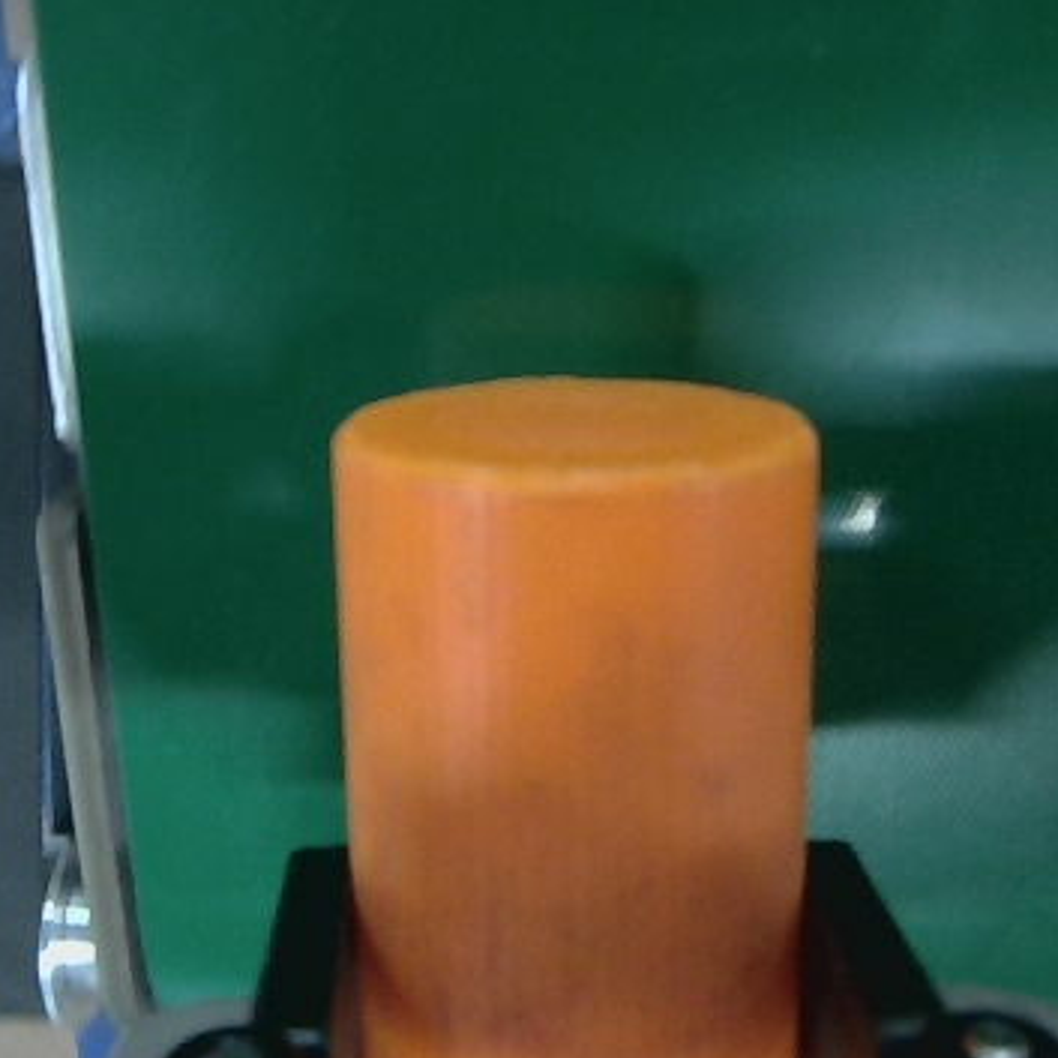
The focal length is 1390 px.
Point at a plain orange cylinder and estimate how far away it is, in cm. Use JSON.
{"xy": [579, 555], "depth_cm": 12.0}
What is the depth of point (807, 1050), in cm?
14.5
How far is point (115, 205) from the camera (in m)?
0.169
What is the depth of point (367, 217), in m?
0.167
